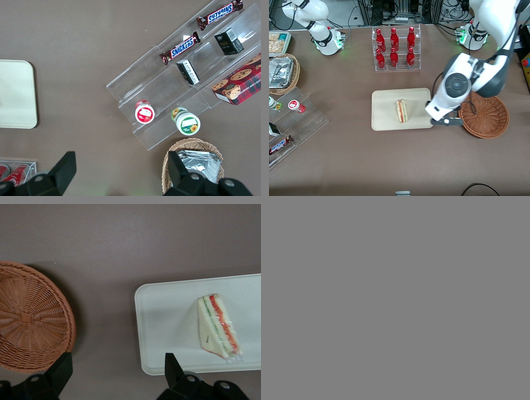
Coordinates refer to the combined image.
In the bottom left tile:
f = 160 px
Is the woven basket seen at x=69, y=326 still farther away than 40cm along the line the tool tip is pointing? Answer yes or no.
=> No.
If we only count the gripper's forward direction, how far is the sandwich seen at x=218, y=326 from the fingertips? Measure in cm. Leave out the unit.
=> 17.9
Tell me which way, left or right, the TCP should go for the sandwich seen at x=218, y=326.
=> right
